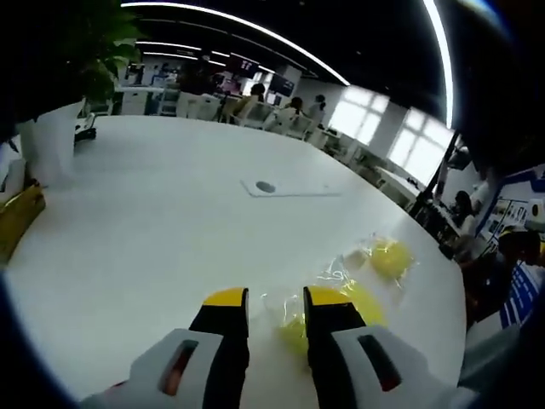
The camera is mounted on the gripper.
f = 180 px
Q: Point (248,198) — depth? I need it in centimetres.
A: around 31.1cm
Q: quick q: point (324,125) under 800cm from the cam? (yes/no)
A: yes
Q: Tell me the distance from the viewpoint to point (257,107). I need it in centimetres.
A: around 230.4cm
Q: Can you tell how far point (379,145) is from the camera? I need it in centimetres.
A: around 426.0cm
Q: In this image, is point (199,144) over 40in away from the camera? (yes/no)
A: no
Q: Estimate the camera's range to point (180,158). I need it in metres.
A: around 0.348m
